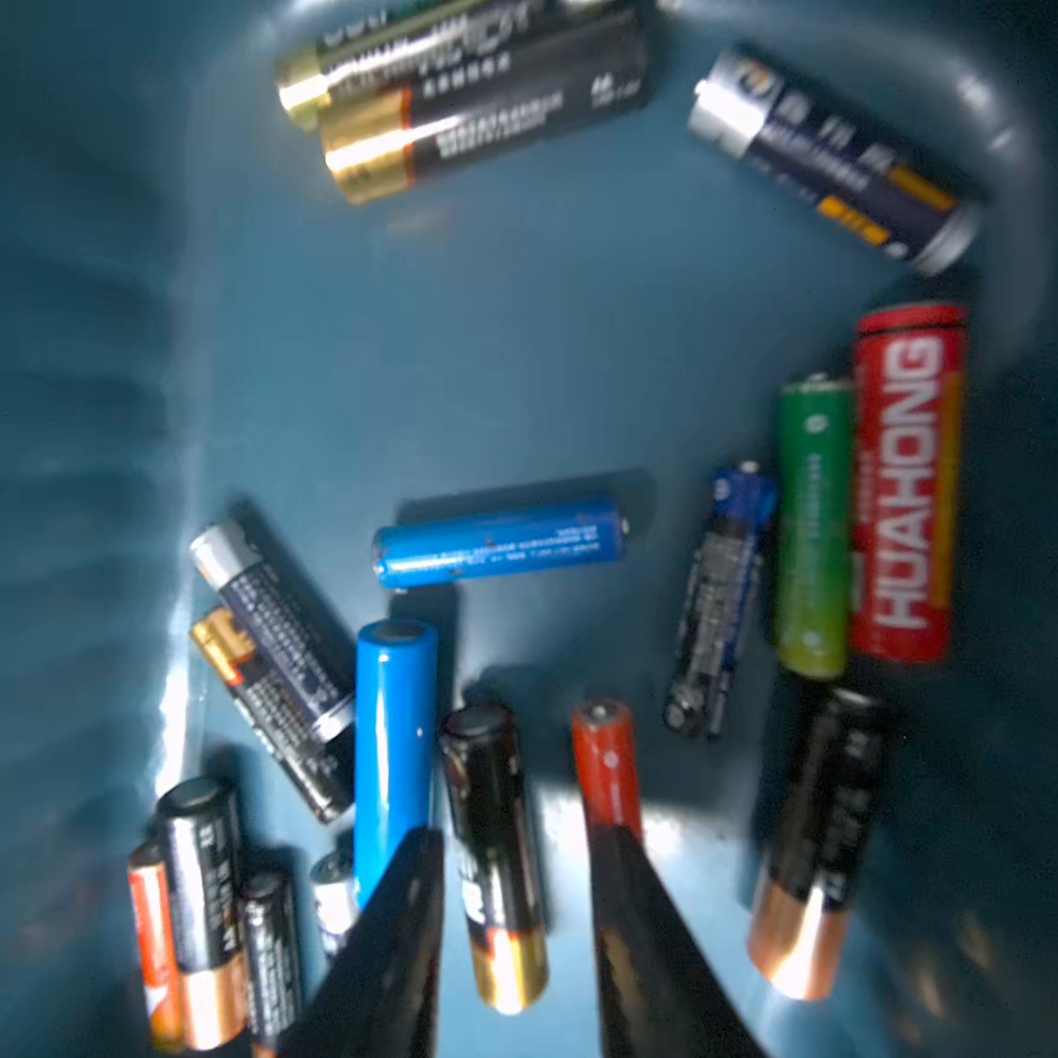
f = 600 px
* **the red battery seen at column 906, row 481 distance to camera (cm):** 8.7
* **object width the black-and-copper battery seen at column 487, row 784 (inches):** 0.6
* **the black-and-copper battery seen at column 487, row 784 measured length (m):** 0.052
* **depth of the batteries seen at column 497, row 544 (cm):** 9.8
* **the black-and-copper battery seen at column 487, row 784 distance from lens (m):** 0.102
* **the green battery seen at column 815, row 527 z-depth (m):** 0.093
